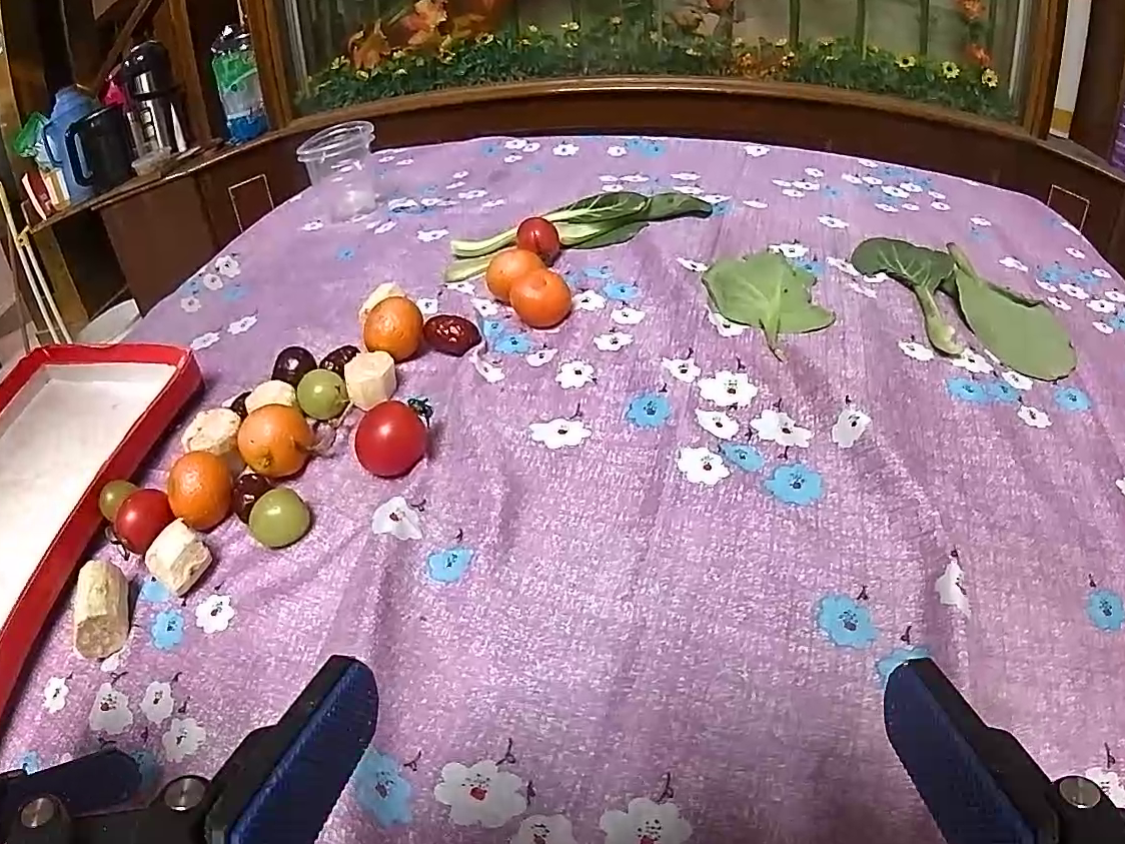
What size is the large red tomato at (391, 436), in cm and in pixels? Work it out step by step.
True size ≈ 3.5 cm
Edge pixels: (391, 398), (391, 479)
Size in pixels = 479 − 398 = 81 px
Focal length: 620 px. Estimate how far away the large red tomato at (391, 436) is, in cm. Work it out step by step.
Depth = focal length × true size ÷ size in pixels = 620 × 3.5 ÷ 81 = 26.8 cm
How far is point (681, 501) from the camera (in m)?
0.24
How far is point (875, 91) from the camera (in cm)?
106.7
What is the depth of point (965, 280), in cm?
35.2
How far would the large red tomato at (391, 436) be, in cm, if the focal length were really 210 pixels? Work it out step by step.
Depth = focal length × true size ÷ size in pixels = 210 × 3.5 ÷ 81 = 9.1 cm
